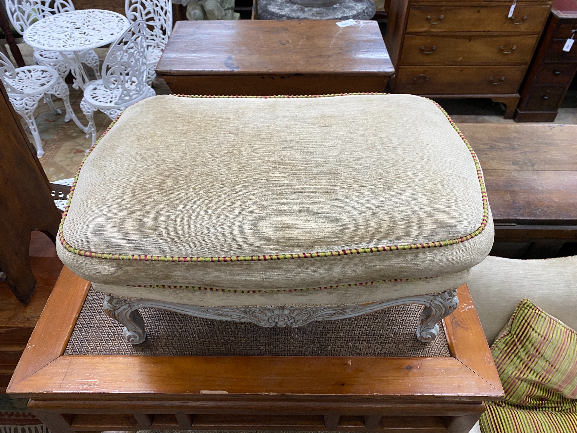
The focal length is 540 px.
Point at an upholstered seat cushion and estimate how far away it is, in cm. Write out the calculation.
Pixel: (278, 201)
Endpoints: (67, 212), (483, 194)
Span in the image = √((483 − 67)² + (212 − 194)²) = 416 px
Physical span ≈ 63.0 cm
Depth = focal length × physical span ÷ span in the image = 540 × 63.0 ÷ 416 = 81.8 cm
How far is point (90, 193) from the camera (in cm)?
83.4
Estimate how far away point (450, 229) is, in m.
0.80
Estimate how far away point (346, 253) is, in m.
0.78
